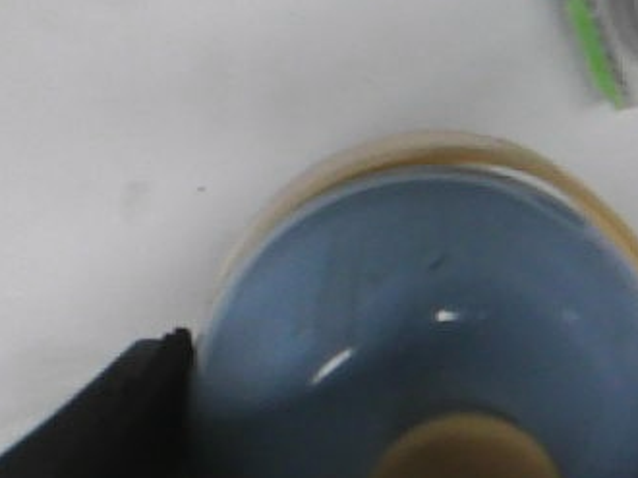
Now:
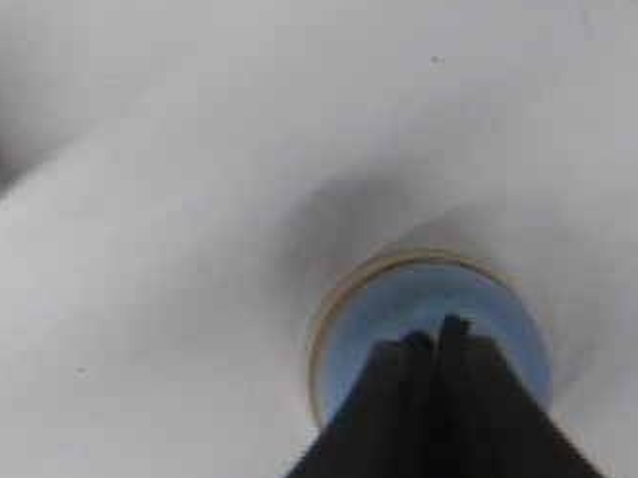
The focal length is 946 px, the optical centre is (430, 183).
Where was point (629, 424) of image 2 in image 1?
out of view
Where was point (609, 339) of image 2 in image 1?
out of view
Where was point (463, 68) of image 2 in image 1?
out of view
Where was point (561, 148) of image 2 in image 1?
out of view
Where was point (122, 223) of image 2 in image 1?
out of view
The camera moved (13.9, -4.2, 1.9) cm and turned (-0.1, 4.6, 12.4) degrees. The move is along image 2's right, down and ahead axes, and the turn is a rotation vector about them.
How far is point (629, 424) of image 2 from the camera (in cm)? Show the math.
Match in image 1: out of view, so can't triangulate
Depth by eye ≈ 25.9 cm
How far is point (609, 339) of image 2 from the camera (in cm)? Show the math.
Match in image 1: out of view, so can't triangulate
Depth by eye ≈ 25.9 cm
